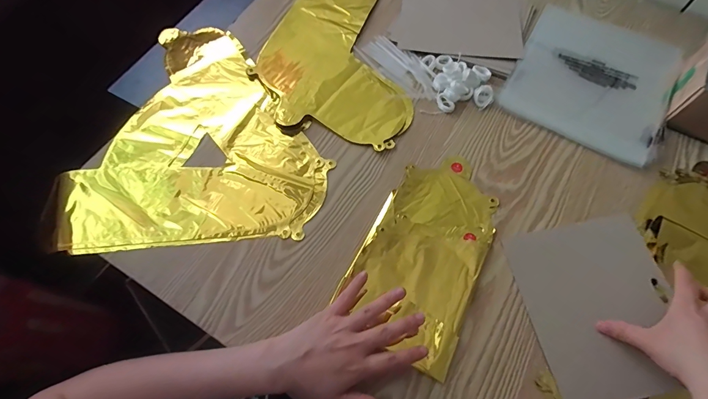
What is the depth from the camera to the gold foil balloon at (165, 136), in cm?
51.8
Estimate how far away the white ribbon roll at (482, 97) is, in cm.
52.4
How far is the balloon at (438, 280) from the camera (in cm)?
44.4
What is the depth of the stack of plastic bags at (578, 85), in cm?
53.5
